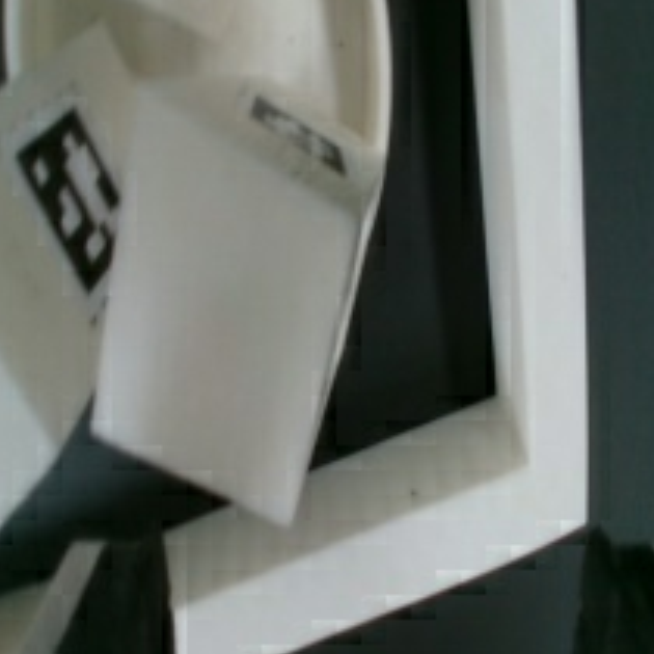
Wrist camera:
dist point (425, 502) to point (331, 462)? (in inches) 1.6 in
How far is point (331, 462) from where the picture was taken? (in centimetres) 19.3 cm
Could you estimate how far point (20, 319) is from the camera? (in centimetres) 8.7 cm
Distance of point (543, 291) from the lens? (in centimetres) 14.9 cm
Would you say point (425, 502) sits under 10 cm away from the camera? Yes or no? no
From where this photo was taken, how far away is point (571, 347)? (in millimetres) 154 mm
